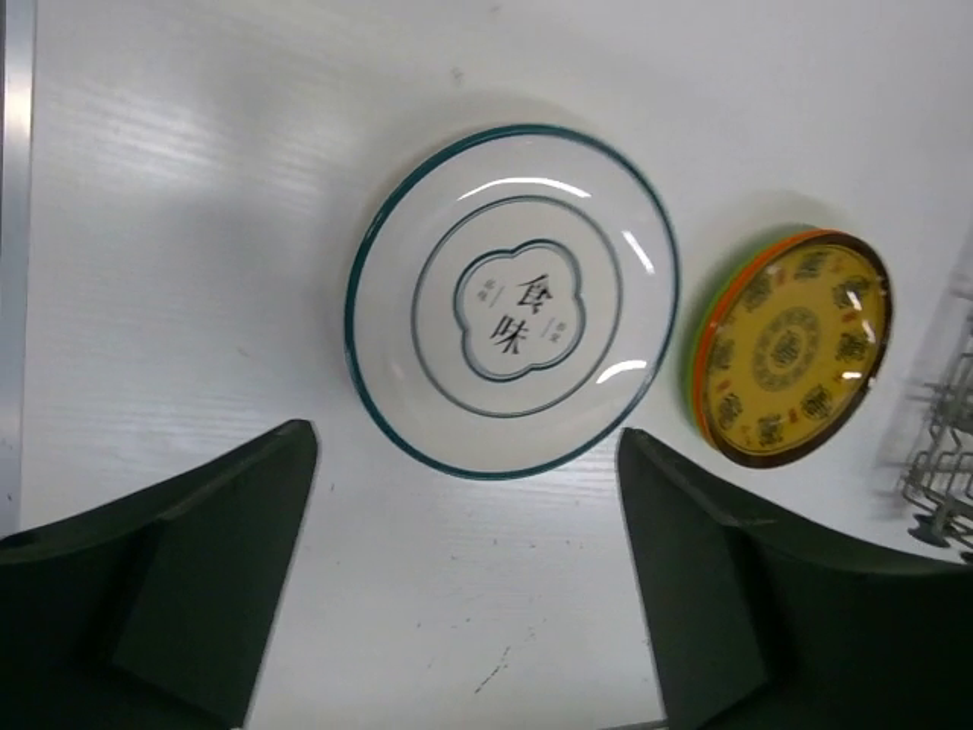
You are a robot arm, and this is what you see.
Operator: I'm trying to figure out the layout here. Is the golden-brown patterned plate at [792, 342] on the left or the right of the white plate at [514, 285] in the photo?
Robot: right
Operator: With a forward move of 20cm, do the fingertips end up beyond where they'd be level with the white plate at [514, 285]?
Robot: Yes
